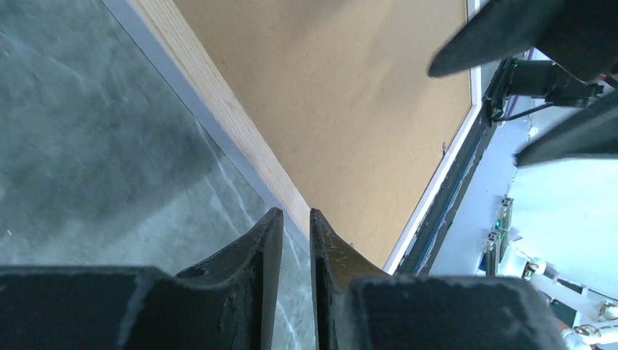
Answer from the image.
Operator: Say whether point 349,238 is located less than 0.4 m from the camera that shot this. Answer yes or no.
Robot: yes
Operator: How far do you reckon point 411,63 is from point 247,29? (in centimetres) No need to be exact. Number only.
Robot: 18
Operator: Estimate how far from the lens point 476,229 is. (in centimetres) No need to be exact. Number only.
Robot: 72
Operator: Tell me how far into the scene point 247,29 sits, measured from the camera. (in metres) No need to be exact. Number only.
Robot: 0.15
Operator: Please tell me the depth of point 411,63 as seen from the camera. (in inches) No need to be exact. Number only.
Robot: 11
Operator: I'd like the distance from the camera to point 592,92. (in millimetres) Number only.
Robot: 475
